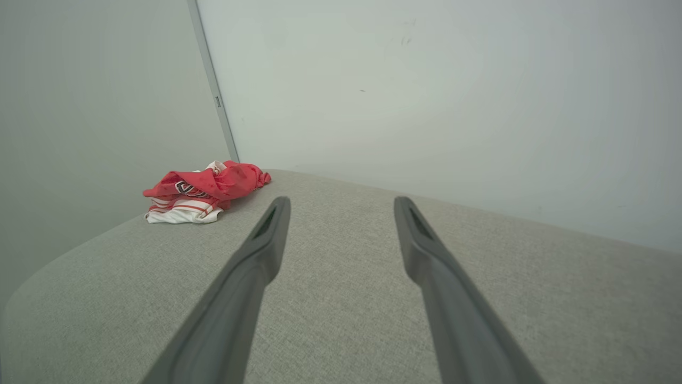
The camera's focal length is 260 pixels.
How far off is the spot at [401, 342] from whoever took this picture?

21.0 cm

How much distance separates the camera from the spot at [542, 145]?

44.7 cm

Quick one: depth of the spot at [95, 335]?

25.8 cm

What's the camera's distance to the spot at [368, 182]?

71.0 cm

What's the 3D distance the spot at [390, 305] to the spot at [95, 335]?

31.0 cm

